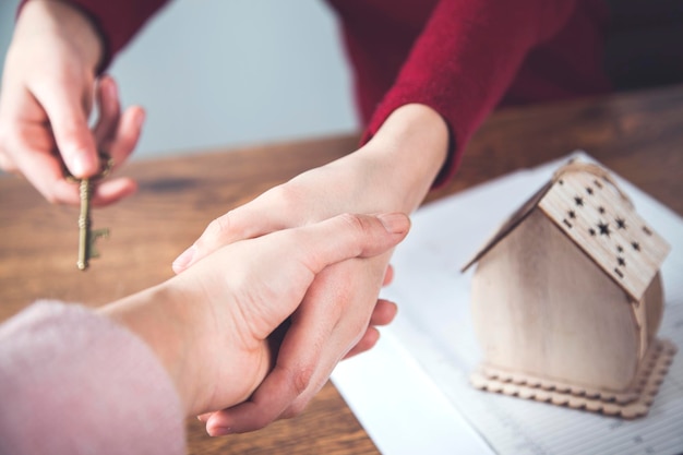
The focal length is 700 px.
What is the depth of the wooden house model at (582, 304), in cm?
42.5
